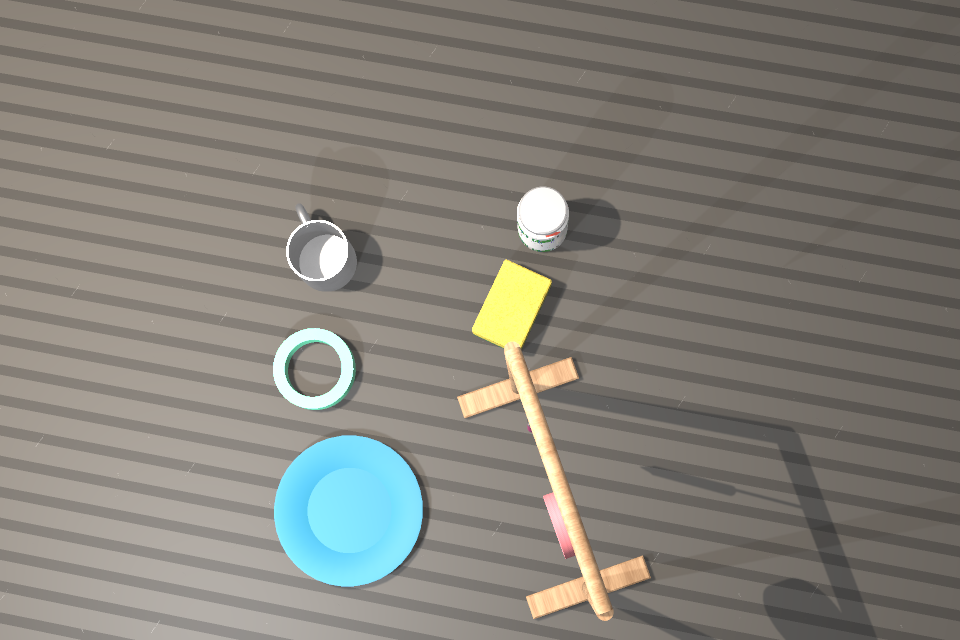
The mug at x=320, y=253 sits 1.7 meters from the camera.
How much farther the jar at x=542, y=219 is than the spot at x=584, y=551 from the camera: 0.4 meters.
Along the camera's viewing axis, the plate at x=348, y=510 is 1.7 meters out.
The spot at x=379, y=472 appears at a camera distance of 1.7 meters.
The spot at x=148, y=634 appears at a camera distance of 1.7 meters.
